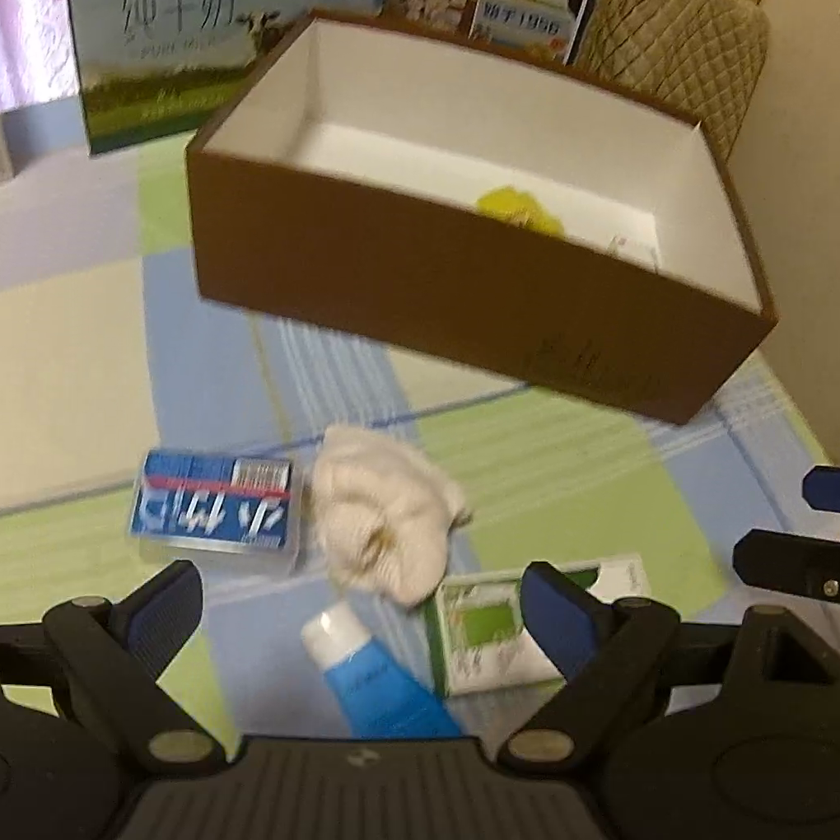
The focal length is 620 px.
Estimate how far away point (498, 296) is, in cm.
32.8
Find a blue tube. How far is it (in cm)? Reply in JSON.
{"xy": [372, 681], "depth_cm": 25.5}
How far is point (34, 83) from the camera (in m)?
1.141
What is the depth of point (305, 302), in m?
0.370
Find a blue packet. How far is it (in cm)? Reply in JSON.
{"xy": [216, 512], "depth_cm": 28.4}
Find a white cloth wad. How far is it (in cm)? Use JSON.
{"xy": [380, 516], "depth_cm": 27.1}
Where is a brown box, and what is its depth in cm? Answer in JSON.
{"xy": [463, 302], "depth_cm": 34.0}
